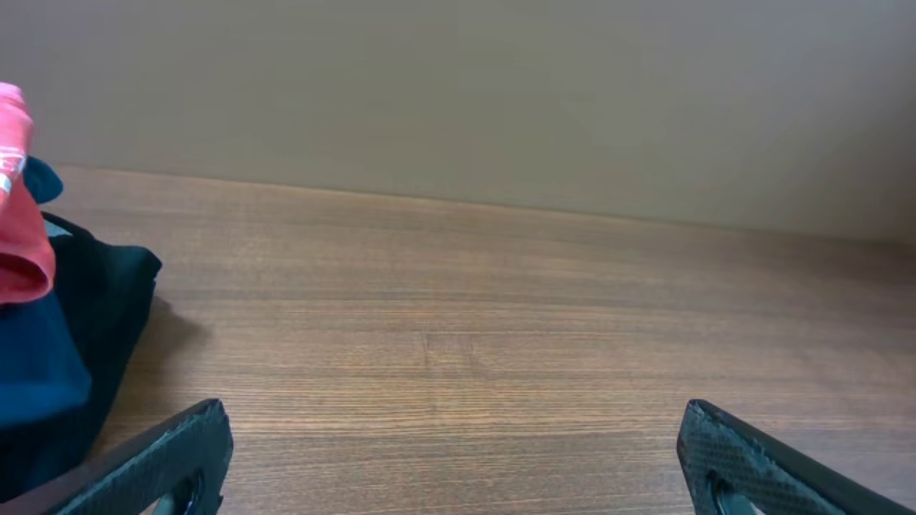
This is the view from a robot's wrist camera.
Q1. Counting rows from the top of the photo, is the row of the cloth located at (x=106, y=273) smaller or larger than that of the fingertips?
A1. Smaller

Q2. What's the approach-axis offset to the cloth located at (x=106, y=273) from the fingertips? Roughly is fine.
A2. ~0.18 meters

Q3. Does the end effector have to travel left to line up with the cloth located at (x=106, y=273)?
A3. Yes

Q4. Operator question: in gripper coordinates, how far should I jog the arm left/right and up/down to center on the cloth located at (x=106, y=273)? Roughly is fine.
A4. 0.22 meters to the left and 0.06 meters down

